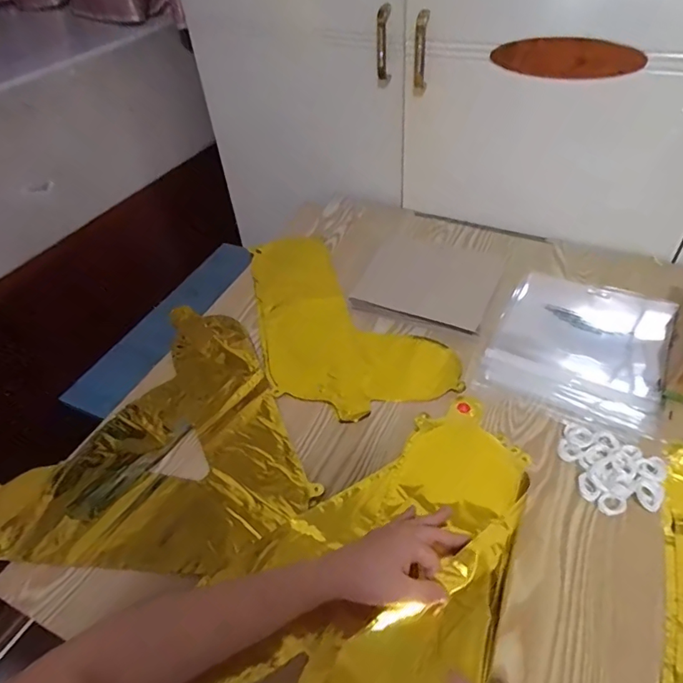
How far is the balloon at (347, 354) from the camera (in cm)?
73.3
